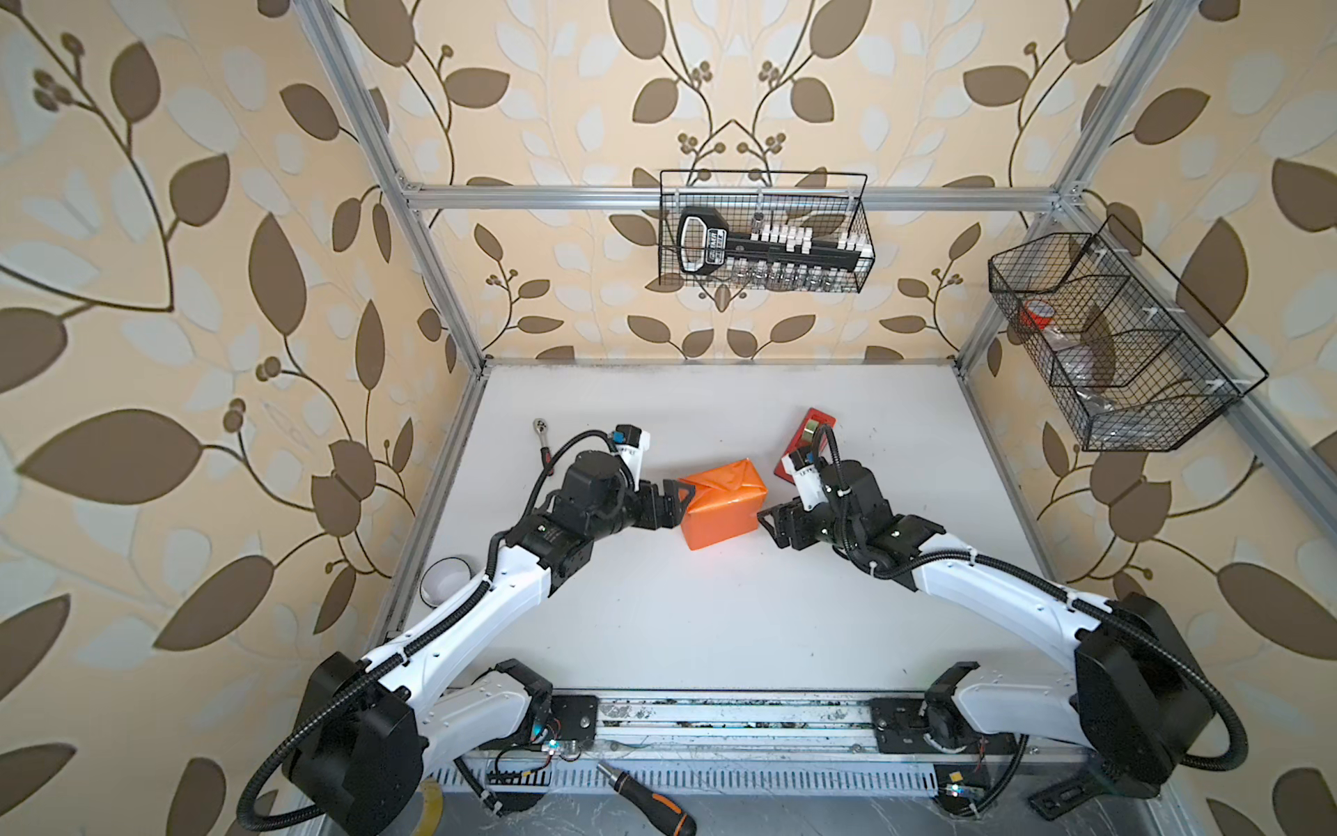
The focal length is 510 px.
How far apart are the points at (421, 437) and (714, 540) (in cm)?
61.8
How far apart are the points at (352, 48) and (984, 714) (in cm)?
126.2
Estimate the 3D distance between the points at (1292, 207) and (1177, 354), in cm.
19.0
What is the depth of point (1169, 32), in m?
0.724
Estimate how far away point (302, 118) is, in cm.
72.1
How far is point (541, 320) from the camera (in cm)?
117.8
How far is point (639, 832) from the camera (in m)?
0.676
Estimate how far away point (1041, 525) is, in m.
1.009
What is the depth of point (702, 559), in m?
0.922
